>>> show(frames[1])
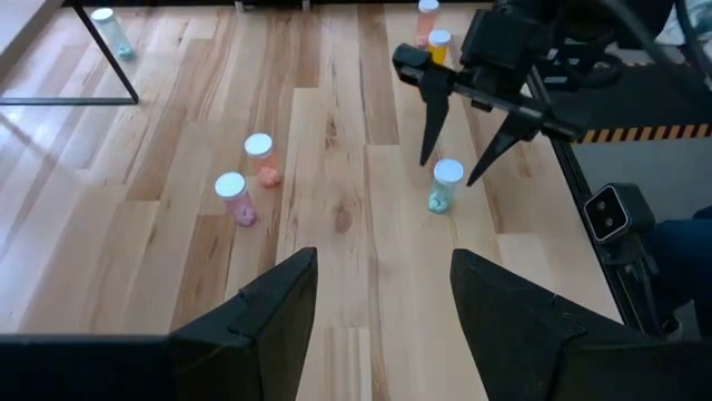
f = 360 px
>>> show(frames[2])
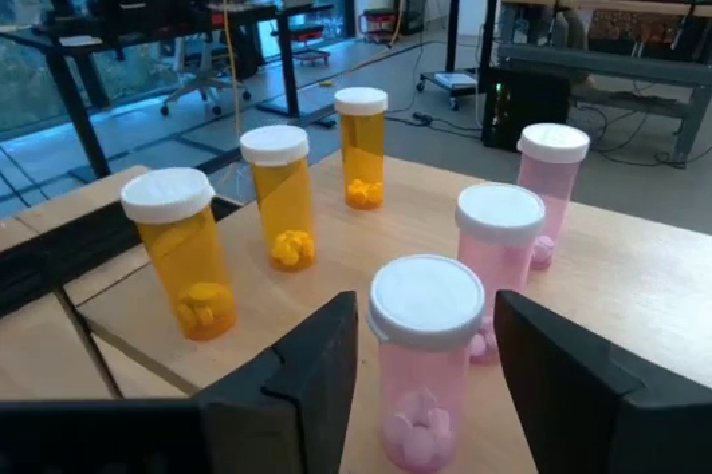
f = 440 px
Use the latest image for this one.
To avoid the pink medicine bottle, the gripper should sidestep left.
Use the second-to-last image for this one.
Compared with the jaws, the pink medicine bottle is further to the left in the image.
